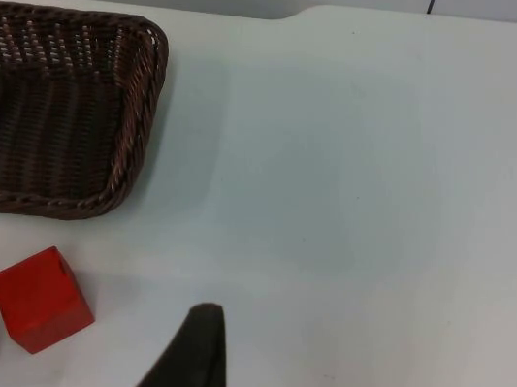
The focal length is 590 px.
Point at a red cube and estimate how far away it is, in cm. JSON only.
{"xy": [42, 298], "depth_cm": 40.6}
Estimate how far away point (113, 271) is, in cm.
46.7
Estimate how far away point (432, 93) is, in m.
0.556
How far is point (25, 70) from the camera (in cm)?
54.5
